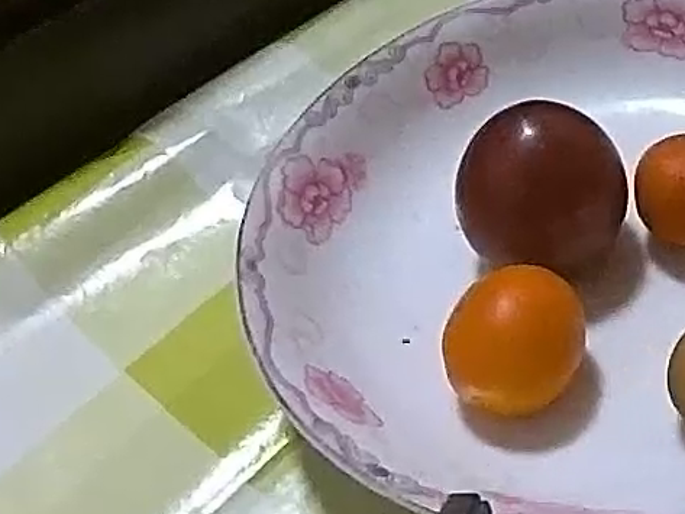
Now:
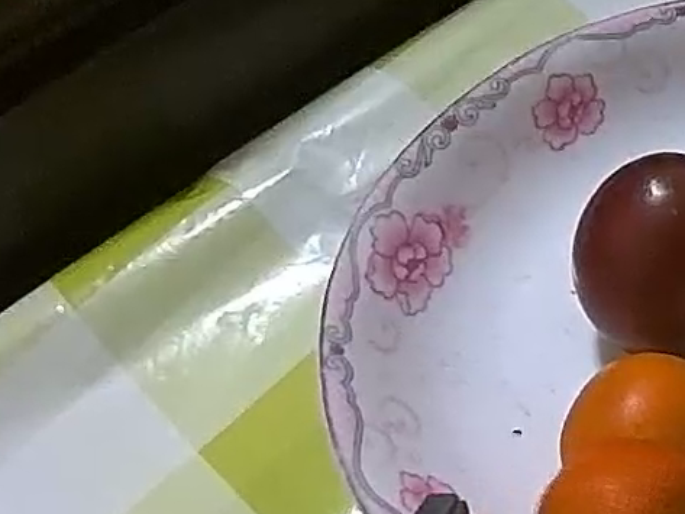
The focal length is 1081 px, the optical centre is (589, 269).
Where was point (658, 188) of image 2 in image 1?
[529, 129]
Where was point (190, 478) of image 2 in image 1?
[118, 394]
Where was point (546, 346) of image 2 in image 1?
[433, 275]
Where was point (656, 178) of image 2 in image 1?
[528, 121]
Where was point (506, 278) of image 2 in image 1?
[398, 217]
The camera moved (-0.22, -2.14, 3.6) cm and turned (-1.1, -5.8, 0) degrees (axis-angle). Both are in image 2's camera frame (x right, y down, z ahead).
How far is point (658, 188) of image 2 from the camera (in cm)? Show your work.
In image 1: (529, 129)
Lens distortion: small
Corrected for the turn = (529, 129) rotated by (1.1, 5.8, 0) degrees = (639, 108)
Parallax in y = 108 - 188 = -80 px
Pixels from centre = 108 - 269 = -161 px
Depth = (focal length * move down - pixels from centre * move ahead) / parallax = (1081 * (-2.14) - (-161) * 3.6) / (-80) = (-2313.34 - (-579.6)) / (-80) = -1733.74 / (-80) = 21.7 cm
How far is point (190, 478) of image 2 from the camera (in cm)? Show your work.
In image 1: (118, 394)
Lens distortion: too large to triangulate
Depth ~ 23.5 cm
